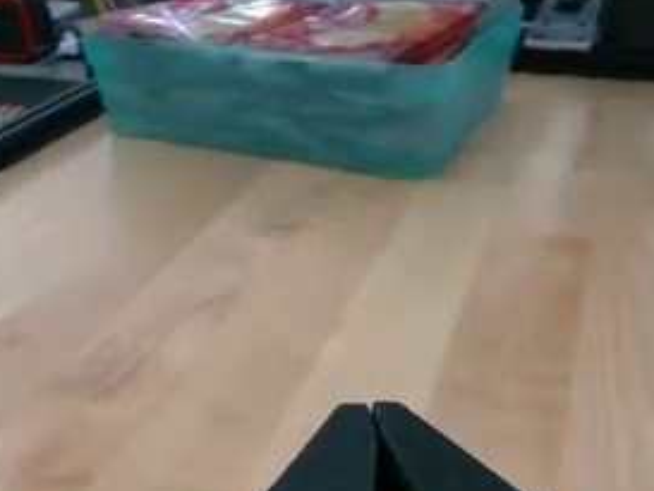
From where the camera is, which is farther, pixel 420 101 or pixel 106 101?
pixel 106 101

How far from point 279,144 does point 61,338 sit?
8.23 inches

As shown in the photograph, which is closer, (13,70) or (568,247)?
(568,247)

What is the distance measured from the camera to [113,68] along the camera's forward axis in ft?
1.66

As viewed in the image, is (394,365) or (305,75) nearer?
(394,365)

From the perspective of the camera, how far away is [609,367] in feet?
0.96

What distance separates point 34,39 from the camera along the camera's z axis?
150.47 inches

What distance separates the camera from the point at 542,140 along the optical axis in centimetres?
50.8

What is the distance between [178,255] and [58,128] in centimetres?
20.6

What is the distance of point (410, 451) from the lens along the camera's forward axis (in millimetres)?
85

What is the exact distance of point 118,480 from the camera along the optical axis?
0.24 meters

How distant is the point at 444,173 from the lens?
463 mm

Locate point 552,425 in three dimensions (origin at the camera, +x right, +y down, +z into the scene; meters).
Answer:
(0.077, 0.062, 0.266)

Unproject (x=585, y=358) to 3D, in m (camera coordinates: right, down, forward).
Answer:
(0.099, 0.044, 0.300)

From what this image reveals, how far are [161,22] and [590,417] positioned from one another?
0.37m

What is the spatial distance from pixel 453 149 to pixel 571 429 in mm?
244

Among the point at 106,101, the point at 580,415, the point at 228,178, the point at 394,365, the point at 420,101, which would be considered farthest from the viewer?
the point at 106,101

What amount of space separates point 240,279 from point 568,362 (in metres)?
0.15

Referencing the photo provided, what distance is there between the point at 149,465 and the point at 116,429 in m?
0.02

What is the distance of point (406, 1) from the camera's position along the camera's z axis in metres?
0.55

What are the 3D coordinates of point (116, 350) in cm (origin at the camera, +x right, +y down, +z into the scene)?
(-8.5, 4.3, 30.7)

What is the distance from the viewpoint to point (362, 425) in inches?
3.72

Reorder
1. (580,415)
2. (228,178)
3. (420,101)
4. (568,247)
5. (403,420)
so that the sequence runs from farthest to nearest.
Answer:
(228,178) > (420,101) > (568,247) > (580,415) > (403,420)
